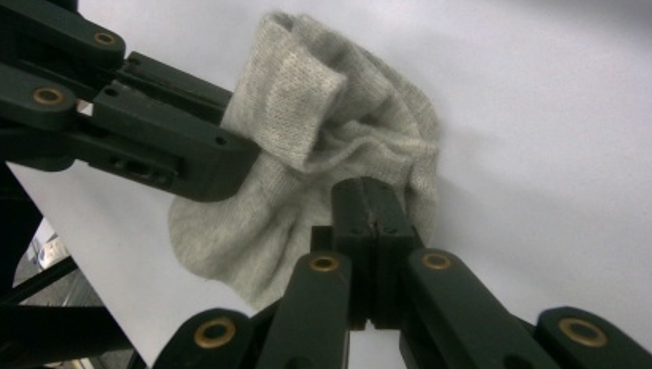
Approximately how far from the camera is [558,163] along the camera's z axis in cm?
9.9

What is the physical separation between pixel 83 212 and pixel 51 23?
141 mm

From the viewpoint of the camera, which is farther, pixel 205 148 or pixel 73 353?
pixel 73 353

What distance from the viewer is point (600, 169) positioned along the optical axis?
0.310ft

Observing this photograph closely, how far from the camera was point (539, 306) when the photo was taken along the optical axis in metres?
0.095

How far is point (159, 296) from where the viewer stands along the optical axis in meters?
0.163

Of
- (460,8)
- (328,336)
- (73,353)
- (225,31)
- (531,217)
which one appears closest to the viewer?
(328,336)

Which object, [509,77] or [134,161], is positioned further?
[509,77]

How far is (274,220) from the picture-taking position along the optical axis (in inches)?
4.30

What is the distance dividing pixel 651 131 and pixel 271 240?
111 millimetres

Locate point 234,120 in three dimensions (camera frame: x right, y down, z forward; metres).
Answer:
(-0.025, -0.018, 0.094)

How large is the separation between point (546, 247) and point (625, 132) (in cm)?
3.8

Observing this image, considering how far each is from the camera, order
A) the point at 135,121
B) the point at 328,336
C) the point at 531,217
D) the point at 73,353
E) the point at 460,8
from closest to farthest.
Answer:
the point at 328,336 < the point at 135,121 < the point at 531,217 < the point at 460,8 < the point at 73,353

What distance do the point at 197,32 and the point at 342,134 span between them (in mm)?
133

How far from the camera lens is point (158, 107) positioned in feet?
0.265

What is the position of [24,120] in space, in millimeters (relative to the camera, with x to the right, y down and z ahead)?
(-63, -13, 71)

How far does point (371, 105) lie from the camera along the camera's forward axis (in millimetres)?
94

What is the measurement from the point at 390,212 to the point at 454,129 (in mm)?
57

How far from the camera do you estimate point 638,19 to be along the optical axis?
0.316 ft

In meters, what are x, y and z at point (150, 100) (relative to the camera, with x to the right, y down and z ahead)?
(-0.041, -0.020, 0.080)

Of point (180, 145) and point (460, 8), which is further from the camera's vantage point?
point (460, 8)

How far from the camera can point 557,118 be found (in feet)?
0.332

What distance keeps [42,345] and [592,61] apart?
47.2cm
